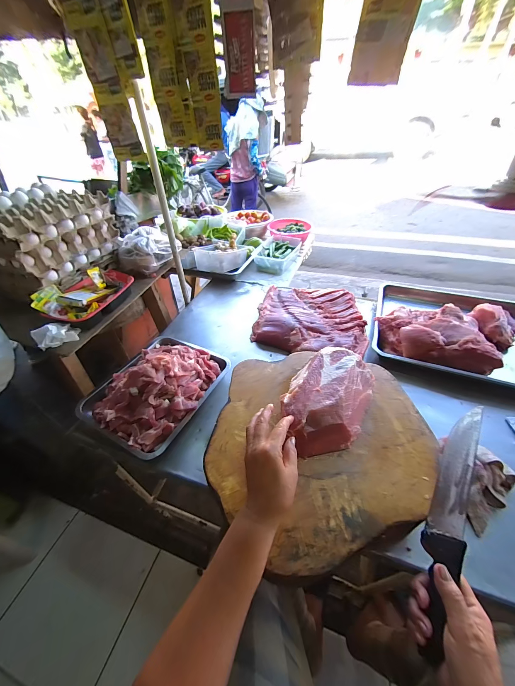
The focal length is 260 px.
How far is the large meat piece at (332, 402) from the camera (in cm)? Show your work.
Opposite edges: (326, 347), (326, 454)
Real size parallel to the image plane ≈ 20.2 cm
Size in pixels = 454 - 347 = 107 px
Depth = focal length × real size / size in pixels = 260 × 20.2 / 107 = 49.1 cm
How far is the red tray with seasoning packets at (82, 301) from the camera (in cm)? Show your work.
Opposite edges: (41, 315), (133, 277)
Real size parallel to the image plane ≈ 26.3 cm
Size in pixels = √((133 - 41)² + (315 - 277)²) = 100 px
Depth = focal length × real size / size in pixels = 260 × 26.3 / 100 = 68.4 cm
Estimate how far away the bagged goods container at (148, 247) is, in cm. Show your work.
Opposite edges: (117, 252), (172, 252)
Real size parallel to the image plane ≈ 17.5 cm
Size in pixels = 172 - 117 = 55 px
Depth = focal length × real size / size in pixels = 260 × 17.5 / 55 = 82.7 cm
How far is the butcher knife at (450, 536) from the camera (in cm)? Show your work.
Opposite edges: (463, 415), (432, 666)
Real size parallel to the image plane ≈ 35.7 cm
Size in pixels = √((463 - 432)² + (666 - 415)²) = 253 px
Depth = focal length × real size / size in pixels = 260 × 35.7 / 253 = 36.7 cm
